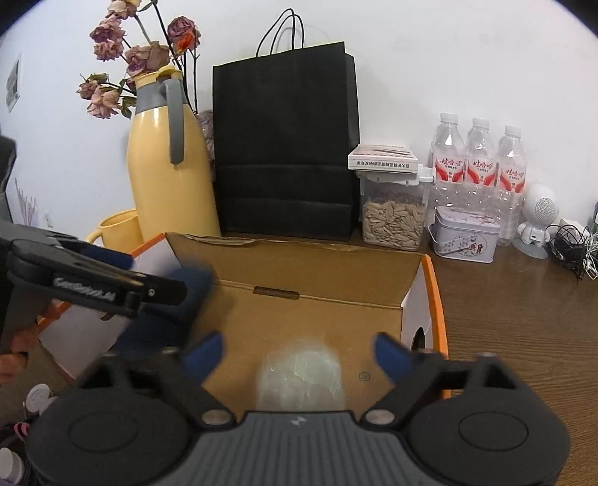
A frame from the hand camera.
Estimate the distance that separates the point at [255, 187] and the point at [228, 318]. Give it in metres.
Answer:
0.266 metres
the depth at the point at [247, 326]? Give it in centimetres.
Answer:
28.5 centimetres
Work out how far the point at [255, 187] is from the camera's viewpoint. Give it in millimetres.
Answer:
474 millimetres
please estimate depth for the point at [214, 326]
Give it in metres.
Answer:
0.284 metres
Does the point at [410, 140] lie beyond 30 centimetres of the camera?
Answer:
yes
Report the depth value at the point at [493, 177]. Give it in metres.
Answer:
0.373 metres
